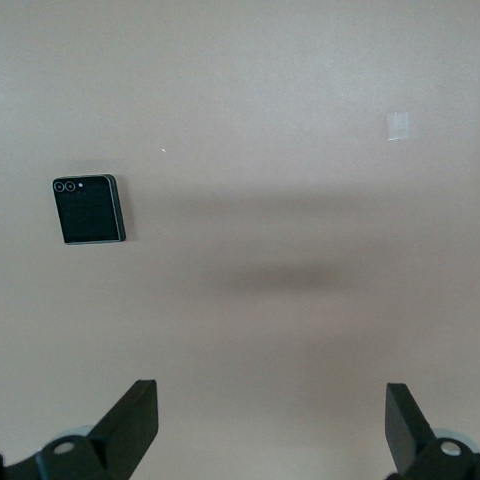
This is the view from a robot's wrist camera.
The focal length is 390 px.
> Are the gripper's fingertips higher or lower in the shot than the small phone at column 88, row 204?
Lower
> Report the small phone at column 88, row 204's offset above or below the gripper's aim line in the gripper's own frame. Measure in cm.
8.4 cm up
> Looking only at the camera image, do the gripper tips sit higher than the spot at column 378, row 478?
Yes
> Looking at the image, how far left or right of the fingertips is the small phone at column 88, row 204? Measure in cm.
24.4 cm to the left
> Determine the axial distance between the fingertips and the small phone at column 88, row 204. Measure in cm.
About 31.2 cm
